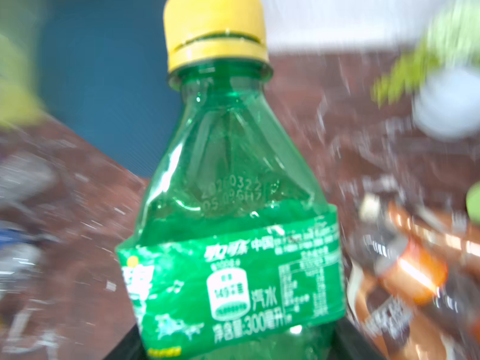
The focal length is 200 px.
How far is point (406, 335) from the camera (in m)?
0.197
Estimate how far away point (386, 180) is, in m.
0.327
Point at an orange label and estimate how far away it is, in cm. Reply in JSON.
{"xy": [413, 279], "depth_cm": 21.9}
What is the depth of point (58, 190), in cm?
39.5
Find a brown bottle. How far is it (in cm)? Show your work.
Pixel: (474, 241)
Edge pixels: (440, 255), (459, 212)
Apparent size = sqrt((459 - 440)**2 + (255 - 212)**2) = 47 px
Physical size ~ 5.4 cm
Distance from the camera = focal length * physical size / apparent size = 200 * 5.4 / 47 = 23.0 cm
